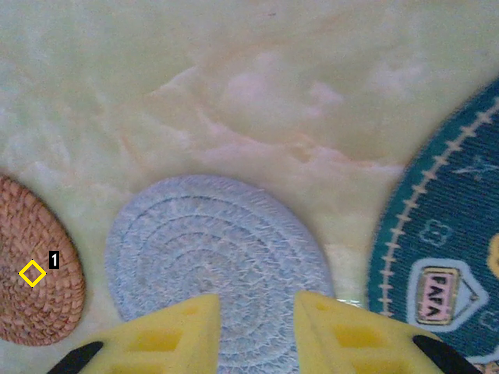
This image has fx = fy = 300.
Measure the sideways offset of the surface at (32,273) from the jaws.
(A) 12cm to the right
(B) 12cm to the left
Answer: (B) 12cm to the left
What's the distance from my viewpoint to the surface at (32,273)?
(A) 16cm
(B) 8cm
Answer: (A) 16cm
